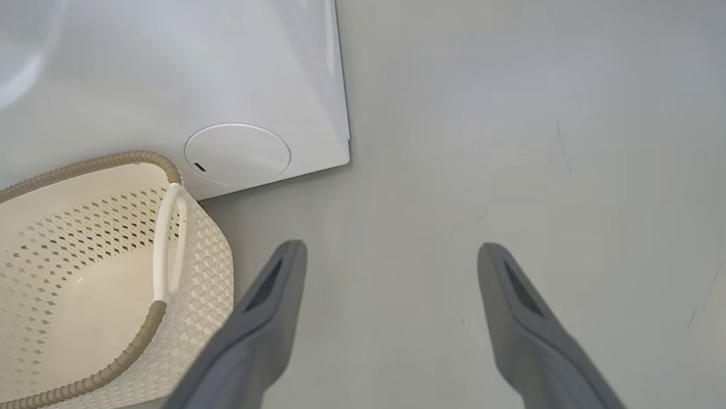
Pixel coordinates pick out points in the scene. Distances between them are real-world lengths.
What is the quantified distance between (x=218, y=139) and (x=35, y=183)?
0.197 m

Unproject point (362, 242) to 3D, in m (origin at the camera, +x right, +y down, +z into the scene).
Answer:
(-0.001, 0.039, 0.451)

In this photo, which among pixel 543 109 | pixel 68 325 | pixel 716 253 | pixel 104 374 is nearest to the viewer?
pixel 104 374

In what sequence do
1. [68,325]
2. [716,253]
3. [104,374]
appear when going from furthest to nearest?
[68,325] > [716,253] > [104,374]

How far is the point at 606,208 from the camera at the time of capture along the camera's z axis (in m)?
0.396

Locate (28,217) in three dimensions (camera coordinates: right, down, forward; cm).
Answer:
(-36.1, 1.4, 47.1)

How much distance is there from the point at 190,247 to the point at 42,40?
0.640 feet

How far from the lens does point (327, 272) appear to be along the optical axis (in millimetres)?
447

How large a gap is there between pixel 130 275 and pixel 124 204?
103 millimetres

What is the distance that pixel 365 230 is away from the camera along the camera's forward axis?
1.499 ft

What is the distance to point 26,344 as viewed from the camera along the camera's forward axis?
0.482 meters

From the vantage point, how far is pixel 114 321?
50.5 centimetres

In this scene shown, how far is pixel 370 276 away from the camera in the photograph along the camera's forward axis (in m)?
0.432

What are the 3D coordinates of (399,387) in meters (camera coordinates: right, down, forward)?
(0.031, 0.156, 0.379)

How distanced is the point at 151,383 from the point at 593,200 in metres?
0.417

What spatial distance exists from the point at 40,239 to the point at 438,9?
0.567 m

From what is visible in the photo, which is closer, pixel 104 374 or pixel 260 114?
pixel 104 374

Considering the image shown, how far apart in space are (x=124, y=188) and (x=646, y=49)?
58.1 cm

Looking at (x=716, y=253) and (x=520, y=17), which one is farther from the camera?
(x=520, y=17)

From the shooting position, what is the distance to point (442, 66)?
531mm

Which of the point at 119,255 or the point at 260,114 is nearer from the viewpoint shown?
the point at 260,114

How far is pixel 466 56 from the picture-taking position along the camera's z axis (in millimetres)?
527

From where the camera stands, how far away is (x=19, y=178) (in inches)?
17.57
